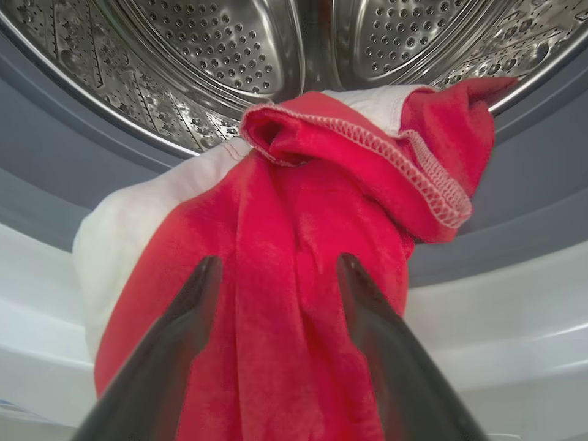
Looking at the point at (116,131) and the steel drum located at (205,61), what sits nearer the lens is the point at (116,131).
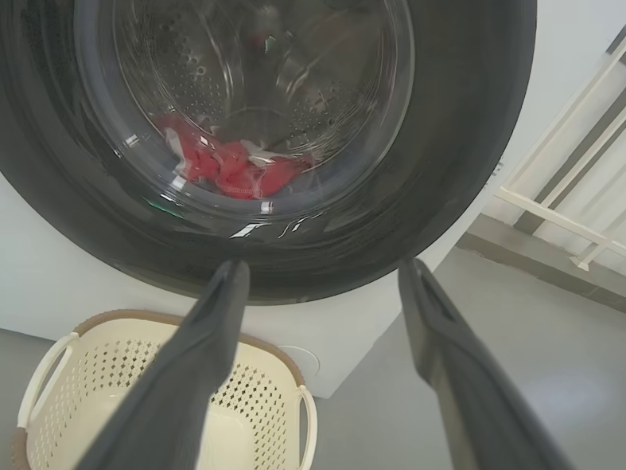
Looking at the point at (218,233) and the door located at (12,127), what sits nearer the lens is the door located at (12,127).
